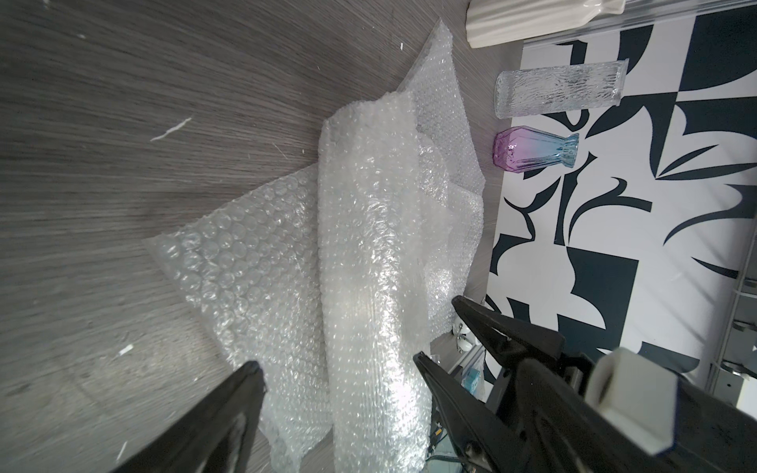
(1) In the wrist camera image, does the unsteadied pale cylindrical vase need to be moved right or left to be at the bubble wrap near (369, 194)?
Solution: Left
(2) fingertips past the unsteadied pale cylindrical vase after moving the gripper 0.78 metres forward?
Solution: Yes
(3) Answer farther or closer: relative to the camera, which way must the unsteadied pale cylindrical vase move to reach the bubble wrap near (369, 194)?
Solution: Closer
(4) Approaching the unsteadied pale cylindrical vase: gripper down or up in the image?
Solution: Up
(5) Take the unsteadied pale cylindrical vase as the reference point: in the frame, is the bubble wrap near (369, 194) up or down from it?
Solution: Down
